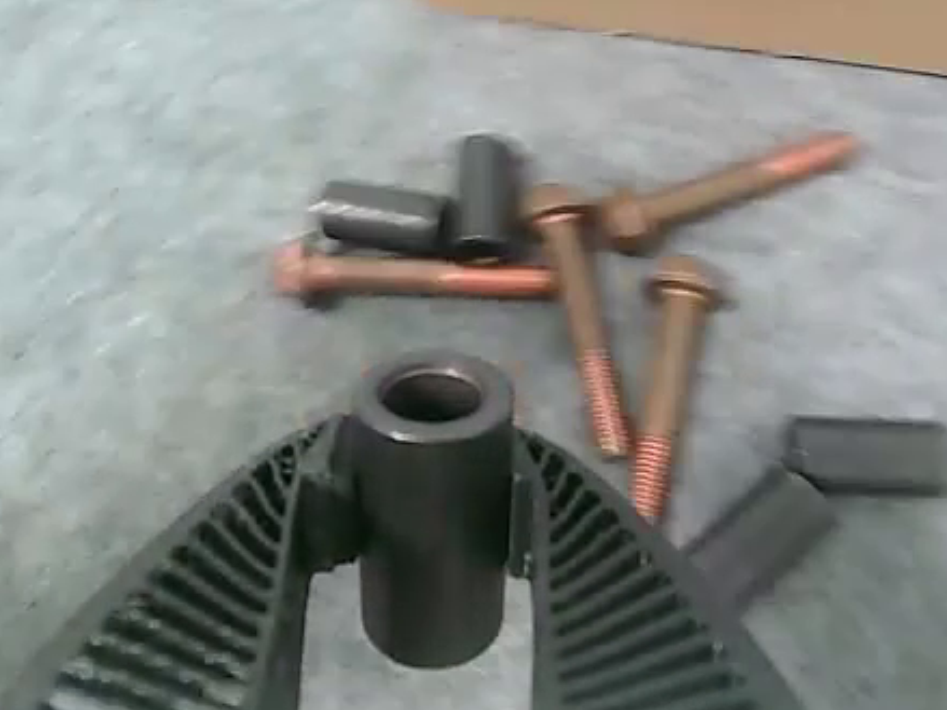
1. How long would the black sleeve be if I held it up to a ruler?
A) 21 mm
B) 60 mm
C) 30 mm
D) 43 mm
D
2. Tell me which of the black sleeve and the loose bolts sits nearer to the lens.
A) the black sleeve
B) the loose bolts
A
3. I'm curious how wide the black sleeve is. A rough figure will do.
19 mm
